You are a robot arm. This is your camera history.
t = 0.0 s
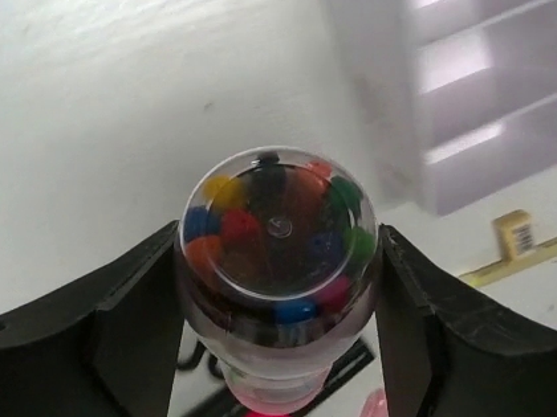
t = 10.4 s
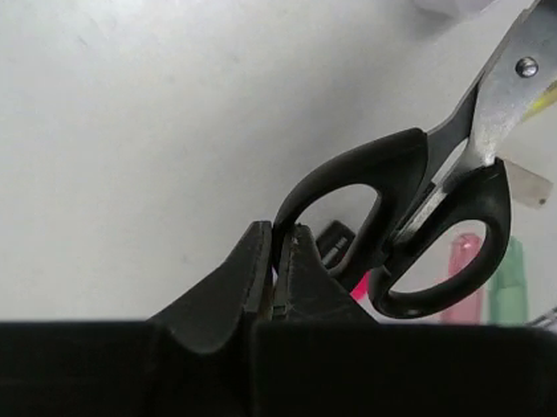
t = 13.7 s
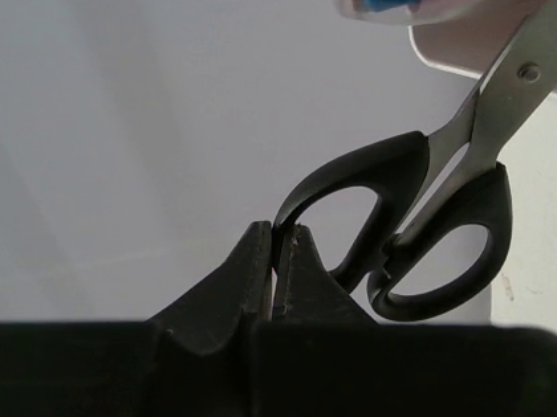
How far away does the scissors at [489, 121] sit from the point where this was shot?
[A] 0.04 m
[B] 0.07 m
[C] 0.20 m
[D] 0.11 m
D
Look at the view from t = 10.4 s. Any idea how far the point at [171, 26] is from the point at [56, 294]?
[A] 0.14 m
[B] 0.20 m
B
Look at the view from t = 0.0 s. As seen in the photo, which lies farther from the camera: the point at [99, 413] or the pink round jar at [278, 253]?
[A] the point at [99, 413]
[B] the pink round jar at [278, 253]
B
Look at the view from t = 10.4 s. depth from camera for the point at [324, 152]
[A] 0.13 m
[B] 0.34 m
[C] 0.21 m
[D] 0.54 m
B
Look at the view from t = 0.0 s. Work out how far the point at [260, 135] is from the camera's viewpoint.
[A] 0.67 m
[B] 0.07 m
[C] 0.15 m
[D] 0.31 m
D
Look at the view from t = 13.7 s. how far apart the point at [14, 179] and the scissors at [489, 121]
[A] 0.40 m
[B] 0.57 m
B
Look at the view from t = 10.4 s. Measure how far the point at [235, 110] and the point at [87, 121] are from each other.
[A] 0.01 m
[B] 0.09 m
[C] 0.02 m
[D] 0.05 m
B
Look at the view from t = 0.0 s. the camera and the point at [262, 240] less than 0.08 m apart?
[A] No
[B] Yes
A
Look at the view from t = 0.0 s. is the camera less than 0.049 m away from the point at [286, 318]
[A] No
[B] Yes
A
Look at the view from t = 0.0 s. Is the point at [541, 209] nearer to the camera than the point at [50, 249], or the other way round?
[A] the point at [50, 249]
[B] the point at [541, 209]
A
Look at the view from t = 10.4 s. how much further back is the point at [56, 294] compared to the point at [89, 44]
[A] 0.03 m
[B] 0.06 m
B
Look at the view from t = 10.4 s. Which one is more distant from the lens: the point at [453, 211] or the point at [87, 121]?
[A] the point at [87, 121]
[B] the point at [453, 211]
A
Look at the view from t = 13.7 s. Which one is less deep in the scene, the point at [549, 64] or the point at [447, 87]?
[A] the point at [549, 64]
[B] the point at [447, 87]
A
